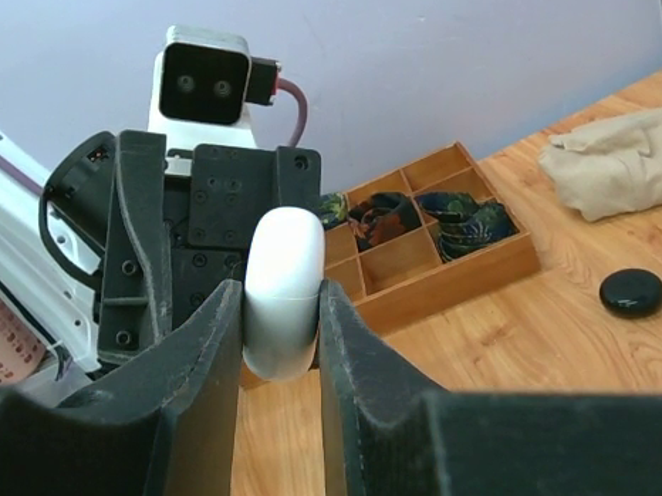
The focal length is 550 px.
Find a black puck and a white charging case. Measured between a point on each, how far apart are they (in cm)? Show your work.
Black puck: pixel (632, 292), depth: about 45.8 cm
White charging case: pixel (284, 248), depth: about 14.0 cm
Offset in the image plane: about 28.4 cm
Depth offset = 45.8 - 14.0 = 31.8 cm
Distance = sqrt(offset in the image plane^2 + depth offset^2) = sqrt(28.4^2 + 31.8^2) = 42.6 cm
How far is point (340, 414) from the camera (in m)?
0.077
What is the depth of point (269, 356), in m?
0.142
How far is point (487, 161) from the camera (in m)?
0.778
